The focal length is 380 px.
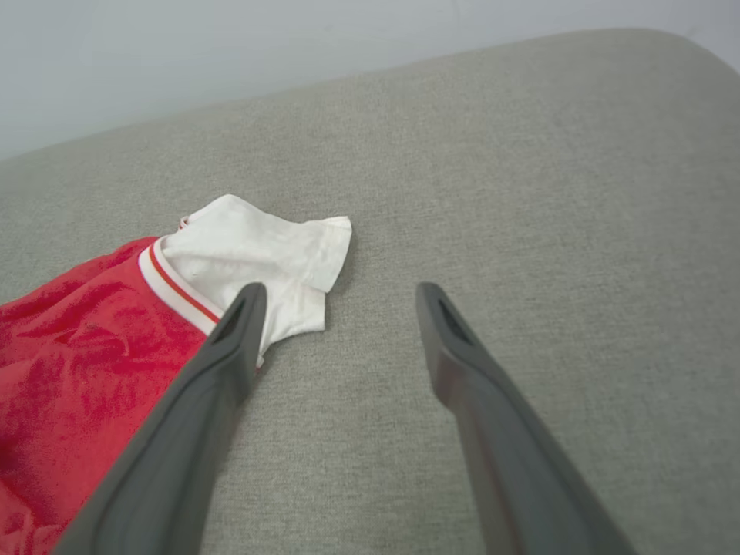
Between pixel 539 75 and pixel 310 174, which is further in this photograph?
pixel 539 75

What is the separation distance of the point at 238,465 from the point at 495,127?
276mm

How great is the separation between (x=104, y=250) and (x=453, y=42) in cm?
49.0

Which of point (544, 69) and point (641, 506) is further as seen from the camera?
point (544, 69)

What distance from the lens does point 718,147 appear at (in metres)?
0.25

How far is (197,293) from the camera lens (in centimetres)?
19.8

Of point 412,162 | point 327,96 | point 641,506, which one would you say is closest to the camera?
point 641,506

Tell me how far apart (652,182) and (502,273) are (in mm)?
117

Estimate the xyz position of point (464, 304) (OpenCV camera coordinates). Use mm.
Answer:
(50, 14, 208)

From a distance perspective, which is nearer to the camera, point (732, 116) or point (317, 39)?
point (732, 116)

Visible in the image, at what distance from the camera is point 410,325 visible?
0.672 feet

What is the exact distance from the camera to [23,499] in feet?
0.54

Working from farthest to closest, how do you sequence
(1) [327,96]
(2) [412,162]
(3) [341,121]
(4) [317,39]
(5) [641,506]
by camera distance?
(4) [317,39], (1) [327,96], (3) [341,121], (2) [412,162], (5) [641,506]

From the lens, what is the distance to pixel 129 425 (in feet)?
0.61

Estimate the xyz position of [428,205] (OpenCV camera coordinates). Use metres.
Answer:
(0.037, -0.047, 0.247)

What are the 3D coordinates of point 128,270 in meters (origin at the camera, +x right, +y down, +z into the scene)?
(-0.135, -0.004, 0.197)

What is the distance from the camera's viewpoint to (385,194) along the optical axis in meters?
0.26

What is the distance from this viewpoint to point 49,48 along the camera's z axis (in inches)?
18.11

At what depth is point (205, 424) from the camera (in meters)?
0.07

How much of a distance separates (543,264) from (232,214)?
0.18 metres

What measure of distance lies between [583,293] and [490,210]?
71 millimetres

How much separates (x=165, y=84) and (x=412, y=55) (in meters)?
0.36

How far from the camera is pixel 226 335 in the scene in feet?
0.28
